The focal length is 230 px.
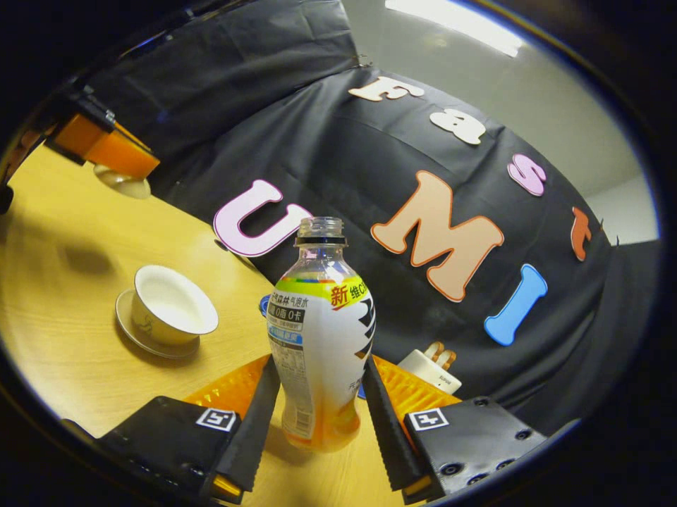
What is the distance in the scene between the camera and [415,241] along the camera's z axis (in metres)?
0.65

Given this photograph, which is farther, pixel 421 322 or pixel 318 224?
pixel 421 322

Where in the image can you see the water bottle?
(320, 338)

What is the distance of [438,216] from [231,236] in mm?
664

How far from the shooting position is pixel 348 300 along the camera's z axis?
0.325 ft

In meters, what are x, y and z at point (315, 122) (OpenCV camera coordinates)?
(-0.075, -0.547, 0.689)

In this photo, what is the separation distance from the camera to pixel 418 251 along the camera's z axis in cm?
64.3

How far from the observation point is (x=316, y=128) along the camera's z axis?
2.239 ft

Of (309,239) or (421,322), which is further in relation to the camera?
(421,322)

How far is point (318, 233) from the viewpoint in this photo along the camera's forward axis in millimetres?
111

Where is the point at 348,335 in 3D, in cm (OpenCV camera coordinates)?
(0.5, 4.2, 9.5)

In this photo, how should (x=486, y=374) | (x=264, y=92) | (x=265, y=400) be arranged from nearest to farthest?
(x=265, y=400), (x=486, y=374), (x=264, y=92)

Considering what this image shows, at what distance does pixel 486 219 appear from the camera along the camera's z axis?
634mm

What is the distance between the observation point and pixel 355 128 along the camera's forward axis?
0.69m

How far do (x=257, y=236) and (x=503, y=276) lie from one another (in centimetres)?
81.6

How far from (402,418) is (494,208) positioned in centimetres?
82.4

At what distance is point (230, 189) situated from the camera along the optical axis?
69.7 cm

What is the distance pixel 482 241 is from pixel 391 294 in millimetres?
357
